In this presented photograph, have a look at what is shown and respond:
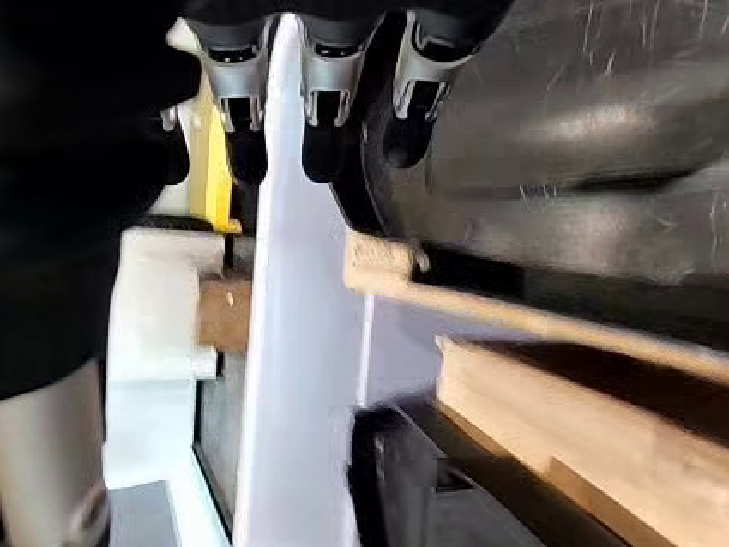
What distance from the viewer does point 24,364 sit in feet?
0.196

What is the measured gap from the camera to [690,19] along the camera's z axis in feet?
0.539

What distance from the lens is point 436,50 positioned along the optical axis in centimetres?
12.3

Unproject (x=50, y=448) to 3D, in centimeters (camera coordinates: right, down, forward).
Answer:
(-4.0, 2.3, 6.6)

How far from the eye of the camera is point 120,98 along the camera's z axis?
54mm

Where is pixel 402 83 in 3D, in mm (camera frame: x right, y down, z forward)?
(10, -50, 143)

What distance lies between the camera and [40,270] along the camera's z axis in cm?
5.5

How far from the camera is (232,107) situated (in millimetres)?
147

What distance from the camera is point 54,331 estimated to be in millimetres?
61

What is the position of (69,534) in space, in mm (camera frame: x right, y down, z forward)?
(-41, 37, 73)

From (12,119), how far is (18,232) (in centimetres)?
1.1

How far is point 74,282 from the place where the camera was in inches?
2.34

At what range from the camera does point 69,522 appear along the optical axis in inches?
2.84
